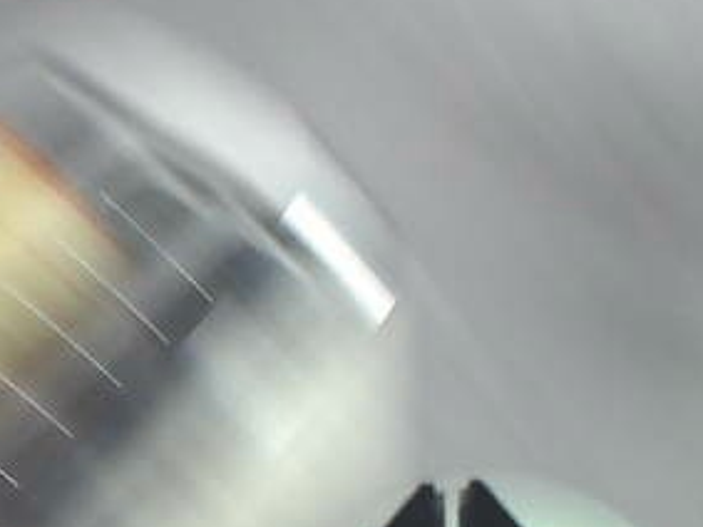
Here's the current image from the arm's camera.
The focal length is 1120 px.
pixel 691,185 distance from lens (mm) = 696
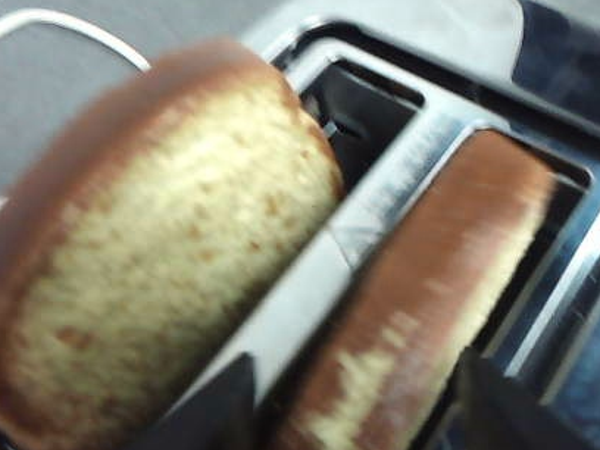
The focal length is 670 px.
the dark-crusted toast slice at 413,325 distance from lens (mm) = 115
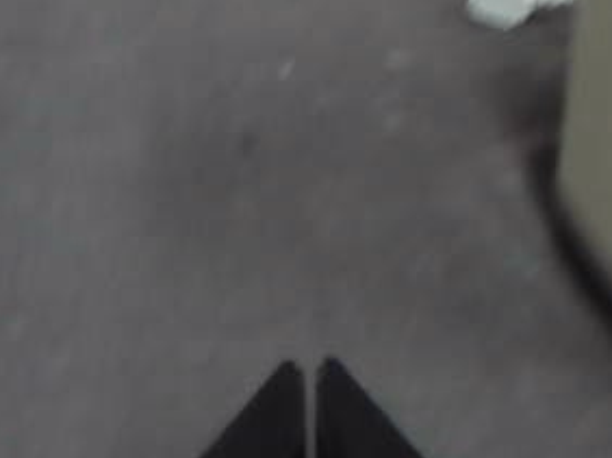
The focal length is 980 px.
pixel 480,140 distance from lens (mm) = 491
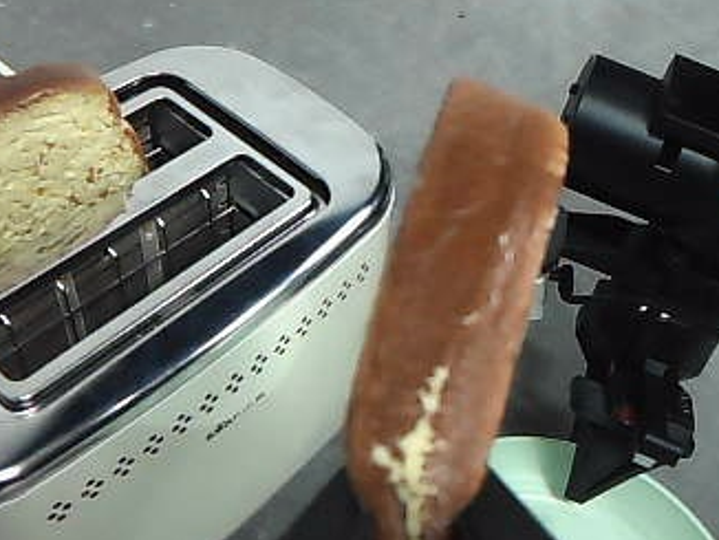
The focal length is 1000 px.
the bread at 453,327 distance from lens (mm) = 96
